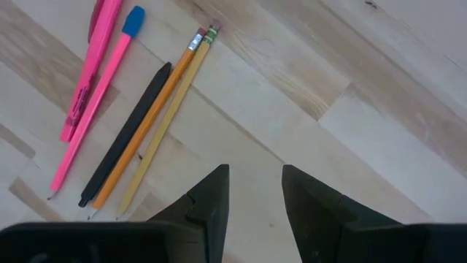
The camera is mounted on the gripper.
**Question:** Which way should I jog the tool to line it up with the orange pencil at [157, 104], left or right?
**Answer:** Left.

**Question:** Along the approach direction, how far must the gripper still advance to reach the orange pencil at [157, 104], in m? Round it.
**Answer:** 0.10 m.

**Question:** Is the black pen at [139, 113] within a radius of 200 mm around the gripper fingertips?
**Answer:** Yes.

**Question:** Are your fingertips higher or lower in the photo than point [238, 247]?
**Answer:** Higher.

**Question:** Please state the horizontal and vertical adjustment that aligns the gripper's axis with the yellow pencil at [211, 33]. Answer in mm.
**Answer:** Left 29 mm, then up 64 mm.

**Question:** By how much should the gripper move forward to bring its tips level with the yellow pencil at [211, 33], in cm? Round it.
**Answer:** 12 cm.

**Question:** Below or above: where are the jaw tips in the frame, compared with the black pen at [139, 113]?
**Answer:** Below.

